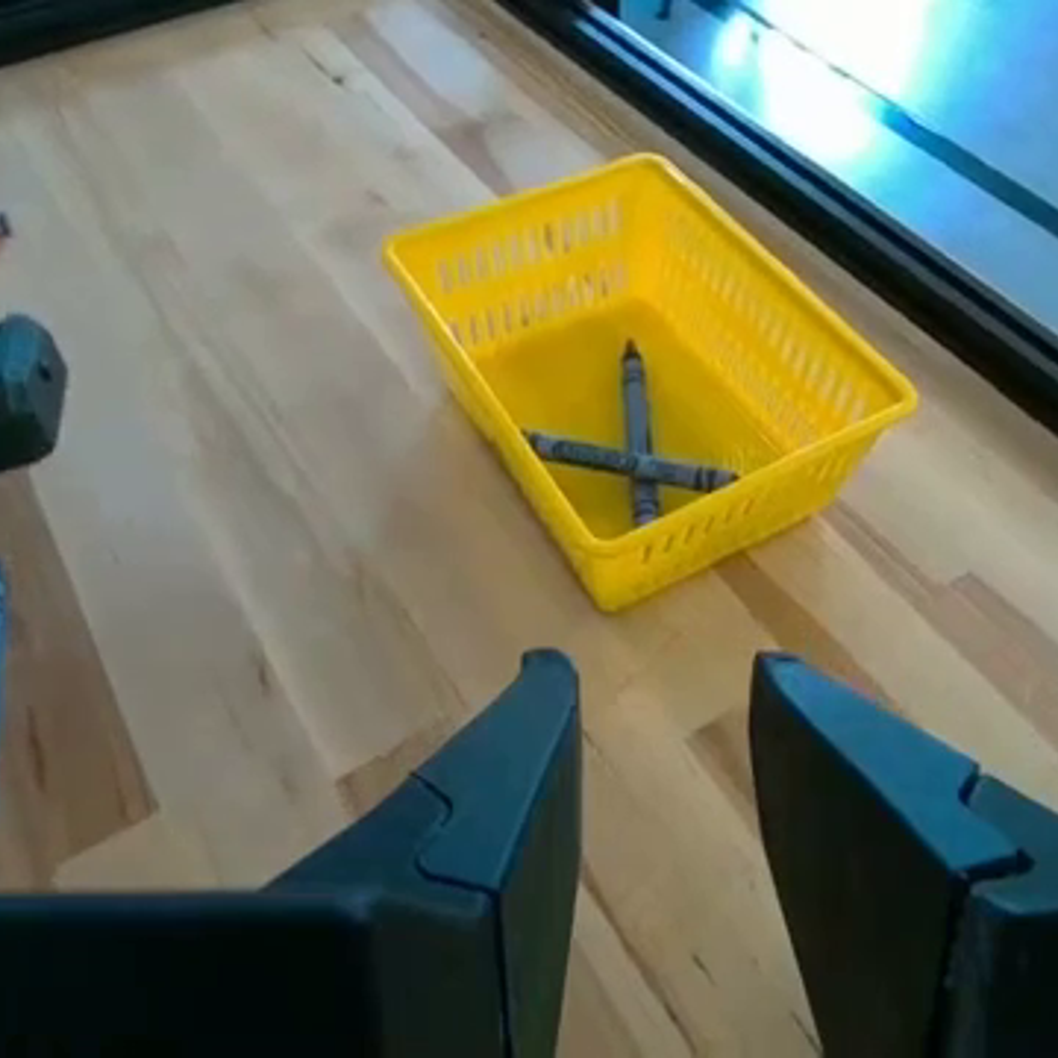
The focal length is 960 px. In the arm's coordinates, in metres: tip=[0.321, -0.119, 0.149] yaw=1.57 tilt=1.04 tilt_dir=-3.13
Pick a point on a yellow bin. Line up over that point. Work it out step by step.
Yellow bin: at (642, 371)
Where the gripper would land: (647, 1015)
Offset right in the image ≈ 0.006 m
Offset up in the image ≈ 0.217 m
Image right, in the arm's axes = (cos(yaw), sin(yaw)) = (cos(1.57), sin(1.57)) = (0.001, 1.000)
Image up, in the arm's axes = (-sin(yaw), cos(yaw)) = (-1.000, 0.001)
Move = offset right × image right + offset up × image up = 0.006 × (0.001, 1.000) + 0.217 × (-1.000, 0.001) = (-0.217, 0.006) m
Goal = tip + move = (0.321, -0.119) + (-0.217, 0.006) = (0.104, -0.113) m
Length of the move = √((-0.217)² + 0.006²) = 0.217 m
Lined up before moving (within 0.02 m)? 0.217 ≥ 0.02, so no
